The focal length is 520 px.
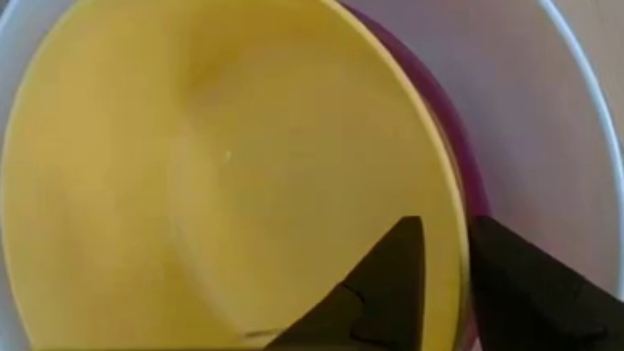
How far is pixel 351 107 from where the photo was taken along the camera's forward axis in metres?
0.129

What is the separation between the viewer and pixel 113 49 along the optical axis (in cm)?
13.4

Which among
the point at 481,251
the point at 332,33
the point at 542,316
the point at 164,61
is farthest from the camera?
the point at 164,61

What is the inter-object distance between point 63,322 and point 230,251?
4.5 cm

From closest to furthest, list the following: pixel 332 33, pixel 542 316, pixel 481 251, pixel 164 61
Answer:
pixel 542 316 < pixel 481 251 < pixel 332 33 < pixel 164 61

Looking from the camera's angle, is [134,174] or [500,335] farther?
[134,174]

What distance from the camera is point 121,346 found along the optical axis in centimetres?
15.2

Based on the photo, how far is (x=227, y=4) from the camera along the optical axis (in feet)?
0.399

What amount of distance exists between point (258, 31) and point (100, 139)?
0.053 meters

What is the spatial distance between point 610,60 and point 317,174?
0.088m

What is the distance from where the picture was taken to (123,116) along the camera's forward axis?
14.7 centimetres

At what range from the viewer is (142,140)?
152mm

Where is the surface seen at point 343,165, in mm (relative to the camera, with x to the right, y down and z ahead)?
(9, -3, 136)

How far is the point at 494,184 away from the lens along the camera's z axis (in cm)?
13.8

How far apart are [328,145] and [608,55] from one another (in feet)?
0.273

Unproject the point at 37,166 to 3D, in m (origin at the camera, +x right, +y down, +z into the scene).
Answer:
(-0.068, -0.003, 0.143)

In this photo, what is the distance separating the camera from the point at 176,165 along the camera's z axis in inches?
6.20

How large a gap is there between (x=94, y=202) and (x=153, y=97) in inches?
1.29

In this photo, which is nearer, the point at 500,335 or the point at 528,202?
the point at 500,335

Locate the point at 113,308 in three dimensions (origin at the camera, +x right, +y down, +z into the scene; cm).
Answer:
(-5.3, 3.6, 15.3)

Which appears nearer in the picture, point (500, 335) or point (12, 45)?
point (500, 335)

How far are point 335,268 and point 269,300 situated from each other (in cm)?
2.4

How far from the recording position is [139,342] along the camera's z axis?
15.4 centimetres
